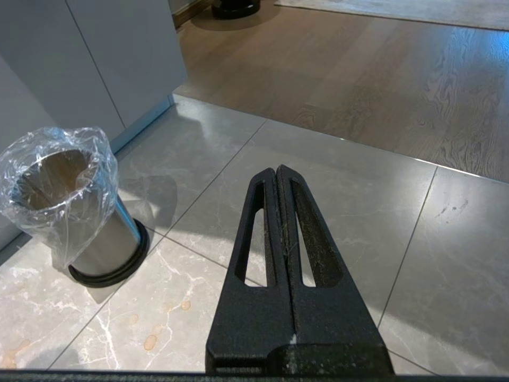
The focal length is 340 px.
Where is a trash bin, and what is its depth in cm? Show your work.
Pixel: (55, 178)
Edges: (35, 131), (100, 286)
Apparent span = √((100 − 35)² + (286 − 131)²) = 168 px
Real span ≈ 40.5 cm
Distance from the camera = focal length × real span / apparent span = 340 × 40.5 / 168 = 82.0 cm
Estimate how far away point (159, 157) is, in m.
1.175
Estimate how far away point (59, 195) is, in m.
0.824
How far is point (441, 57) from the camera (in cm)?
139.9
